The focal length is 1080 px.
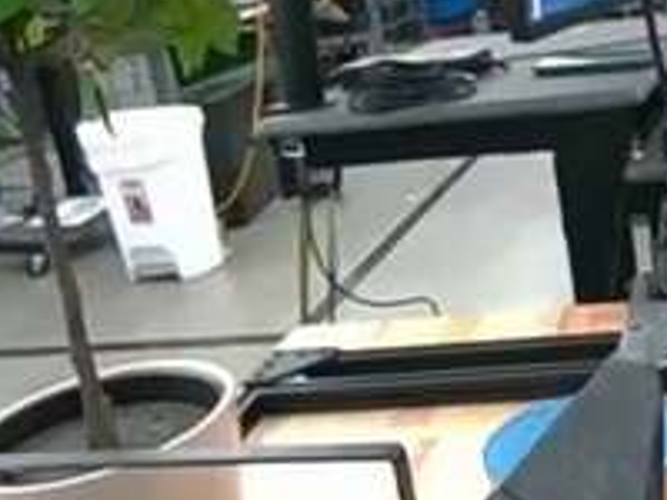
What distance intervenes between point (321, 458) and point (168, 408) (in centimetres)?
22.4

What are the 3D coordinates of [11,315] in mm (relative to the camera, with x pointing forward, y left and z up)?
(4013, 1065, -218)

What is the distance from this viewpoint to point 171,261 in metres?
4.213

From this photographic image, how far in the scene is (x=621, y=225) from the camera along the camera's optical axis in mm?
1208

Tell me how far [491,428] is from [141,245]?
11.609 ft

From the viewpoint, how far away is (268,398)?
888 mm

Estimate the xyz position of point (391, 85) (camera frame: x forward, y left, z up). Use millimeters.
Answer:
(1373, -77, 208)

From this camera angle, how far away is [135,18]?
50.1 centimetres

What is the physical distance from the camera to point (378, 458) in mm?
391

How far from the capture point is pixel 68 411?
632 mm

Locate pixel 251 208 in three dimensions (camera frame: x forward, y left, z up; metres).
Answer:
(4.745, 0.320, 0.179)

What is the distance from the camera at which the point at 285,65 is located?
54.11 inches

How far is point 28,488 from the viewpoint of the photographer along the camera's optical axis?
48.6 cm

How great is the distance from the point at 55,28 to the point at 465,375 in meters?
0.465

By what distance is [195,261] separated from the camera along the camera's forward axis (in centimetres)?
419.6
